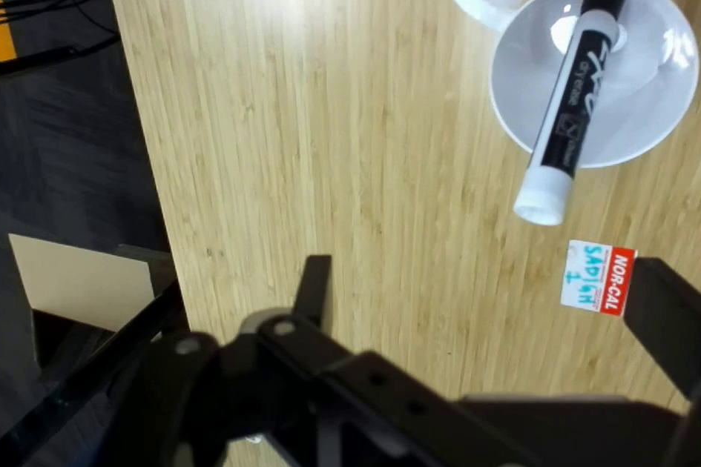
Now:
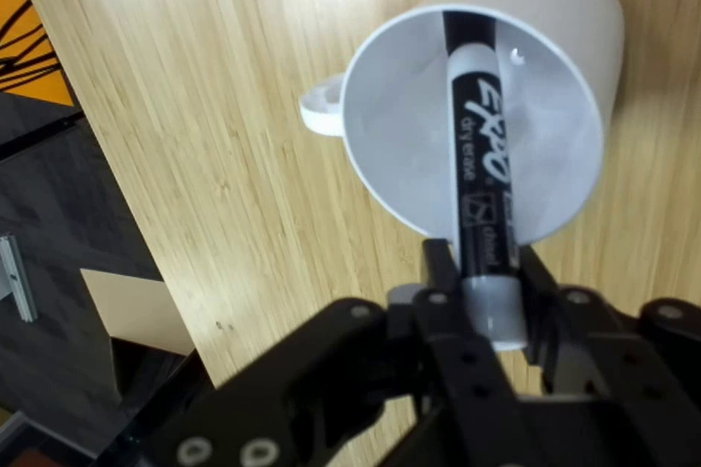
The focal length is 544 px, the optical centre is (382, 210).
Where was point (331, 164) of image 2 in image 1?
[358, 89]
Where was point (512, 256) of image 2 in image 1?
moved
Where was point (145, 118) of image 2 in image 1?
[183, 38]
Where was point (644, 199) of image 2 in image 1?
hidden
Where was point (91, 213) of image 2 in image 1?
[20, 182]
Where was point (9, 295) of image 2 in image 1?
out of view
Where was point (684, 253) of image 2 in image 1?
[636, 174]
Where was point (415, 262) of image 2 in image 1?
[416, 182]
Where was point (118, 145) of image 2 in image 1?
[147, 64]
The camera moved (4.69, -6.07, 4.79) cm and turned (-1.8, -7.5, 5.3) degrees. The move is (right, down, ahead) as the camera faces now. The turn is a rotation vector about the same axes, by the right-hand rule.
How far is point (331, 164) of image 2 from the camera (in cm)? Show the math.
Same point in image 1: (358, 89)
Lens distortion: small
With the camera's turn undone = (358, 89) rotated by (1.8, 7.5, -5.3) degrees = (417, 70)
Disparity in y = 70 - 164 = -94 px
Pixels from centre = 70 - 210 = -140 px
Depth = (focal length * move down - pixels from centre * move ahead) / disparity = (544 * (-6.07) - (-140) * 4.79) / (-94) = (-3302.08 - (-670.6)) / (-94) = -2631.48 / (-94) = 28.0 cm
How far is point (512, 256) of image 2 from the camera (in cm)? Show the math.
Same point in image 1: it moved, so can't triangulate
Estimated depth: about 14.8 cm
